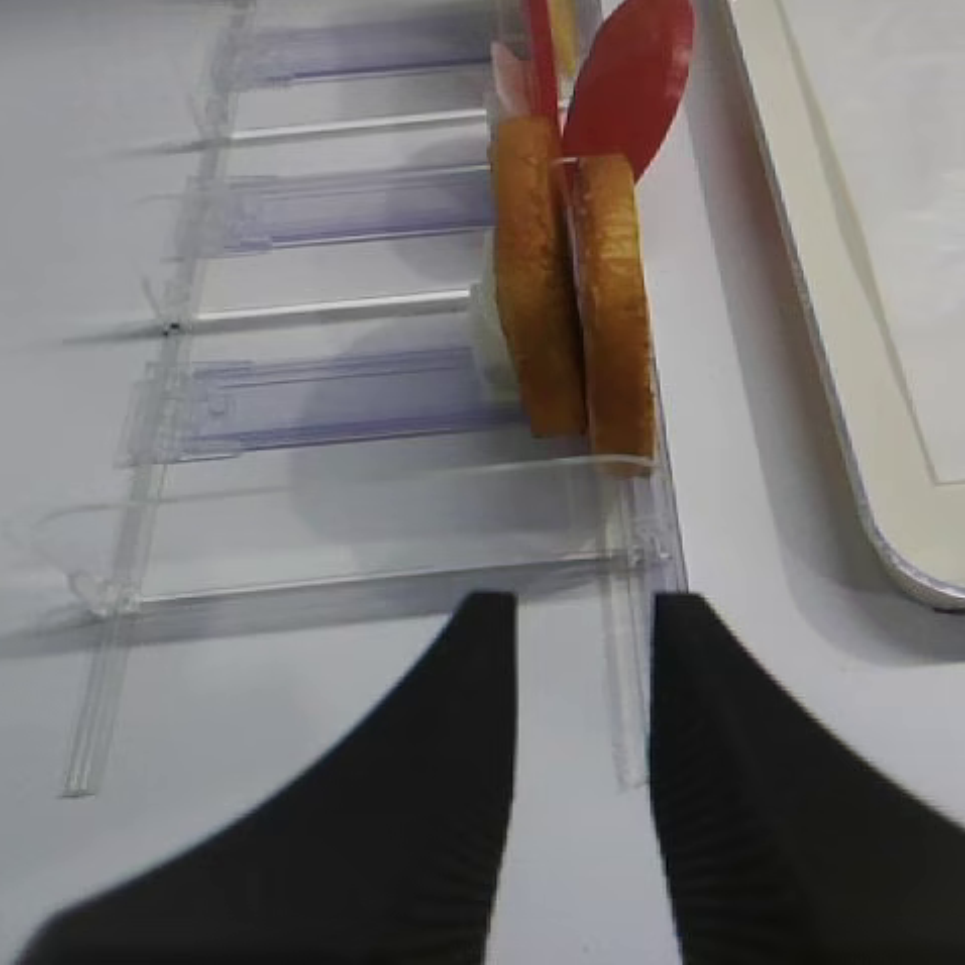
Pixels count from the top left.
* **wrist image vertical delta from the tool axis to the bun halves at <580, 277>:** up 1.4 centimeters
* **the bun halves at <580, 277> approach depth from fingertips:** 15.2 centimeters
